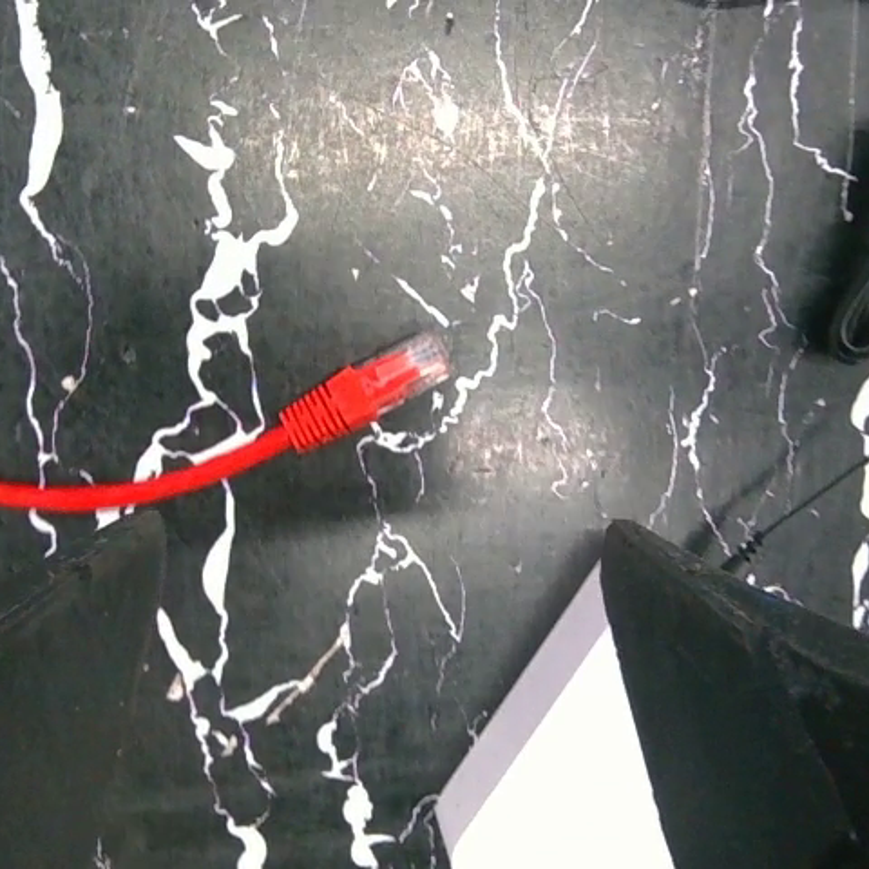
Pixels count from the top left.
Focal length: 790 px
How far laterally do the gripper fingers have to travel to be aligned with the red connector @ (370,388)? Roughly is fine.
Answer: 3 mm to the left
